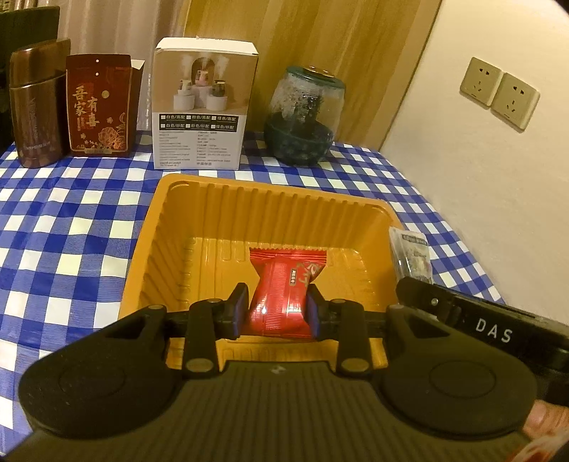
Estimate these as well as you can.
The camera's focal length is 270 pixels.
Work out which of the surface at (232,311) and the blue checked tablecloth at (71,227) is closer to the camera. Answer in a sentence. Between the blue checked tablecloth at (71,227) and the surface at (232,311), the nearer to the camera turns out to be the surface at (232,311).
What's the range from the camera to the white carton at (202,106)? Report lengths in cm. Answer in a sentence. The picture puts the white carton at (202,106) at a depth of 32.2 centimeters.
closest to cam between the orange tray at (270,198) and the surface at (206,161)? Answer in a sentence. The orange tray at (270,198) and the surface at (206,161) differ in depth, and the closer of them is the orange tray at (270,198).
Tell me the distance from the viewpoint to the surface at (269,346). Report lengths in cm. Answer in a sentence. From the look of it, the surface at (269,346) is 22.0 centimeters from the camera.
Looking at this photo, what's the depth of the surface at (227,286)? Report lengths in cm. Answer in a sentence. The camera sees the surface at (227,286) at a depth of 25.6 centimeters.
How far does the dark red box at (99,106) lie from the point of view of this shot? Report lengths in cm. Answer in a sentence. The z-distance from the camera to the dark red box at (99,106) is 29.5 centimeters.
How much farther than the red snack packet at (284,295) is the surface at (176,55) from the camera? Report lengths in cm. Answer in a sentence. The range offset of the surface at (176,55) beyond the red snack packet at (284,295) is 12.4 centimeters.
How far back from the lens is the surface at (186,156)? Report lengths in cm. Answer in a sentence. The distance between the lens and the surface at (186,156) is 37.0 centimeters.
